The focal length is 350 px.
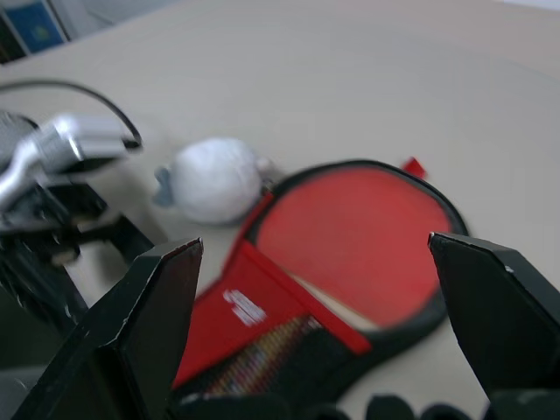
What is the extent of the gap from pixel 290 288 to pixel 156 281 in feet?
0.605

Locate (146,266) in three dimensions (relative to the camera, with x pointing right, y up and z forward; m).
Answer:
(-0.028, -0.012, 0.074)

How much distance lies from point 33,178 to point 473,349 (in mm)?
252

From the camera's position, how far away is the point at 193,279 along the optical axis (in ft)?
0.314

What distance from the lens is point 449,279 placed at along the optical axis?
0.303 feet

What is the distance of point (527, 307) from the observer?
0.064 metres

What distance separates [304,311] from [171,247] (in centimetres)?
16.5

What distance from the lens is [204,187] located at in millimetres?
277

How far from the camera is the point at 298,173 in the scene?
12.88 inches

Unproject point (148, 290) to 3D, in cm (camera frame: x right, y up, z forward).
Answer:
(-2.5, -1.6, 6.8)

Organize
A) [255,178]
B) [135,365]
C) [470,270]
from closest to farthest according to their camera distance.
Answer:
1. [135,365]
2. [470,270]
3. [255,178]

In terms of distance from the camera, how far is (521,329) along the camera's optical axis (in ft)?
0.214

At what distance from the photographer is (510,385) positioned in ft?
0.223

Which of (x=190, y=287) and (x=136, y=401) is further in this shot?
(x=190, y=287)

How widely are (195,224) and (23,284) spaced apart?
0.131m

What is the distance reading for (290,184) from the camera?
31.8 centimetres

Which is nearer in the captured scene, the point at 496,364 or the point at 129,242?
the point at 496,364

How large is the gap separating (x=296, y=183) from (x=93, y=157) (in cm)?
16.7

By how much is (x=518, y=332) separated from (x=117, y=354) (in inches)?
2.90

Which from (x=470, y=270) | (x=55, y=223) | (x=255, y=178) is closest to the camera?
(x=470, y=270)

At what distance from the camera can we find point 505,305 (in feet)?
0.228

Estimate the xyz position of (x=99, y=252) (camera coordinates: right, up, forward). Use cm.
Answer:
(-15.2, -3.7, 29.7)

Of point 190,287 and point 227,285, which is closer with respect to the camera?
point 190,287
